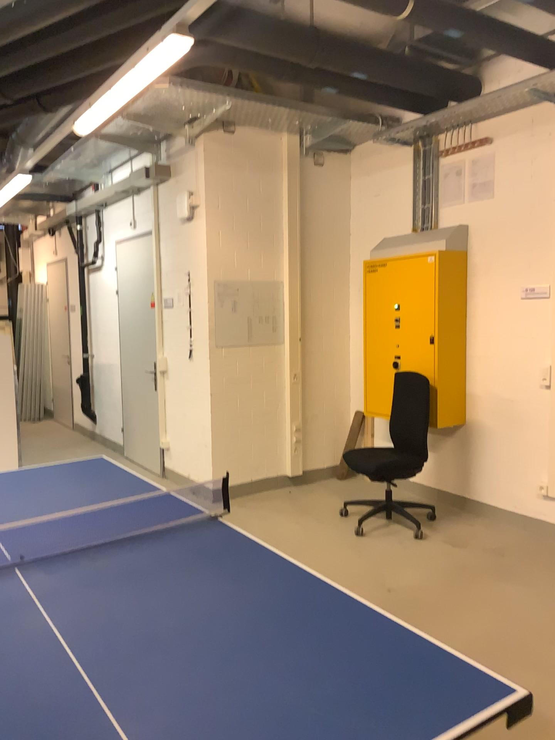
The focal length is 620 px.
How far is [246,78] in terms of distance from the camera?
12.6 feet

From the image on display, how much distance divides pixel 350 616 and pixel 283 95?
3524 mm

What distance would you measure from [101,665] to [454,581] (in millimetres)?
2642

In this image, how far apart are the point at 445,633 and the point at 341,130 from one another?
12.2ft

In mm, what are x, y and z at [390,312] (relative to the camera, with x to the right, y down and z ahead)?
(885, -386, 4789)

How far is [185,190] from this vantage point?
491 cm

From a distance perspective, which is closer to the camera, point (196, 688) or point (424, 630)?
point (196, 688)

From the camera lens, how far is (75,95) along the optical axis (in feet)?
12.7

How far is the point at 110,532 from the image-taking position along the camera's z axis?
2.14m

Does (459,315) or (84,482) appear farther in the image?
(459,315)

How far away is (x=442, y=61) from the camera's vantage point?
3.81m

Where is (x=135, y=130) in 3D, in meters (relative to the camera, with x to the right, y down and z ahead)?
(-1.05, -1.74, 4.62)

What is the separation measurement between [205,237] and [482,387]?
7.90 ft

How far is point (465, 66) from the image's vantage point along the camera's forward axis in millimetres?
4012

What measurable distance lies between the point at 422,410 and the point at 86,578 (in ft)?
10.0

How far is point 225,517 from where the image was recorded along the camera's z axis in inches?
186

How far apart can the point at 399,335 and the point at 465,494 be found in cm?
134

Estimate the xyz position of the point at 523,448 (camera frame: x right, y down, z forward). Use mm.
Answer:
(1710, 597, 4270)

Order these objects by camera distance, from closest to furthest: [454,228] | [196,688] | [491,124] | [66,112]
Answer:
[196,688] < [66,112] < [491,124] < [454,228]

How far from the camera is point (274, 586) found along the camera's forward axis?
1.82 metres

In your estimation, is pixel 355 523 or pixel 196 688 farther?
pixel 355 523

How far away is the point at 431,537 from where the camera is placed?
13.9 feet

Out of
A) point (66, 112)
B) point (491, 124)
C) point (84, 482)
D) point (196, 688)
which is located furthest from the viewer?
point (491, 124)
